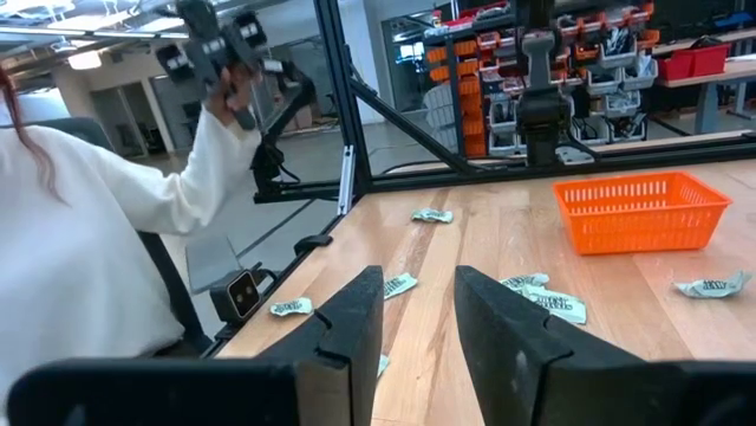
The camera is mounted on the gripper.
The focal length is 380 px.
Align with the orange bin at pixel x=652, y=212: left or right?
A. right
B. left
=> A.
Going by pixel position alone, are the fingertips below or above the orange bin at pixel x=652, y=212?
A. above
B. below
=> B.
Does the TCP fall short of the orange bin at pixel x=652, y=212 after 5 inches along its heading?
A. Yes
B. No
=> A.
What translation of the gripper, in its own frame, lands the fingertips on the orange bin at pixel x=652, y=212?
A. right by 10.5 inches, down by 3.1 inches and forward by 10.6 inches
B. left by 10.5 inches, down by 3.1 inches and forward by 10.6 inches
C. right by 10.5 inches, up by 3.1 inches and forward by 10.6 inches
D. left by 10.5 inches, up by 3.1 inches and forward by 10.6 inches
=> A.
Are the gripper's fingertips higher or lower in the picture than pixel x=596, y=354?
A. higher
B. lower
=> A.
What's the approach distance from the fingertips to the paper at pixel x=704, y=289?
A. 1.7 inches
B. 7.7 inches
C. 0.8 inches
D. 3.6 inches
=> B.
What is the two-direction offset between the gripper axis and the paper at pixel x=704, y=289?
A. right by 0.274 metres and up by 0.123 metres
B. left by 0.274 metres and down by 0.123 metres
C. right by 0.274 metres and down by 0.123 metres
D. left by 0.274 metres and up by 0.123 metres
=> C.
